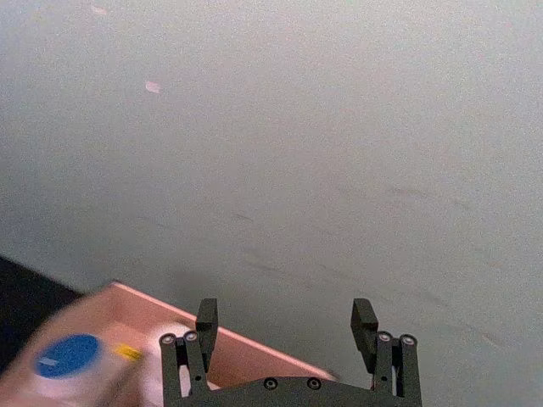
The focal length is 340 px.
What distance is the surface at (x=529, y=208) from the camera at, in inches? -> 10.8 in
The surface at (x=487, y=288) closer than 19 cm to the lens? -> no
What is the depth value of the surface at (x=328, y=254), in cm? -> 36.6 cm
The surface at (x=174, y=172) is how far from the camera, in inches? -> 16.8 in
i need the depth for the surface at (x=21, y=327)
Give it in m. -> 0.507 m
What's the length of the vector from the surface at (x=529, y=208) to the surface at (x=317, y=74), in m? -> 0.215 m
